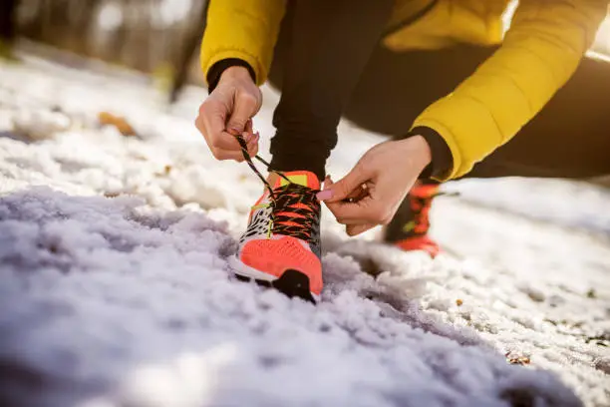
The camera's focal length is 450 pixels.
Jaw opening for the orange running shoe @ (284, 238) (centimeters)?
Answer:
9.1 centimeters.
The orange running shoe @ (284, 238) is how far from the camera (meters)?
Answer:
0.537 meters.
